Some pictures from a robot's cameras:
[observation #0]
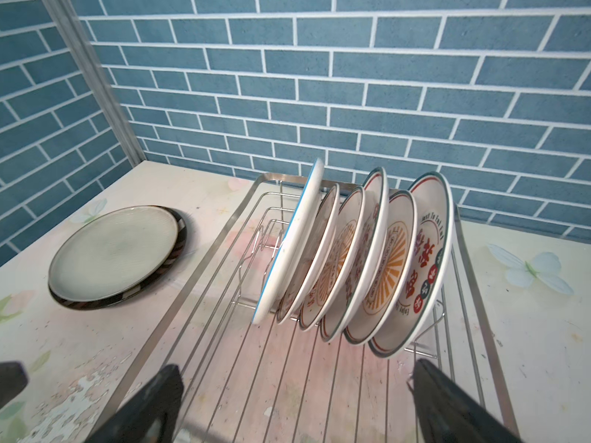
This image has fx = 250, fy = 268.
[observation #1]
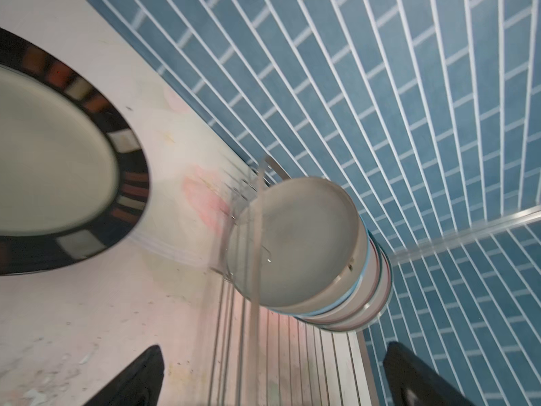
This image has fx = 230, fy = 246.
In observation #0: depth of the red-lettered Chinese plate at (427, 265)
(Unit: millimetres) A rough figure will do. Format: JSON {"result_mm": 219}
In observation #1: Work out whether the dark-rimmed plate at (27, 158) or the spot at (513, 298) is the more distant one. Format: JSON {"result": "spot at (513, 298)"}
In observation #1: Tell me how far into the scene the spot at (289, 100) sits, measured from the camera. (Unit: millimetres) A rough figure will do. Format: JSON {"result_mm": 487}
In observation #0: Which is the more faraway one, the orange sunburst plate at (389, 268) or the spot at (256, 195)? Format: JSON {"result": "spot at (256, 195)"}
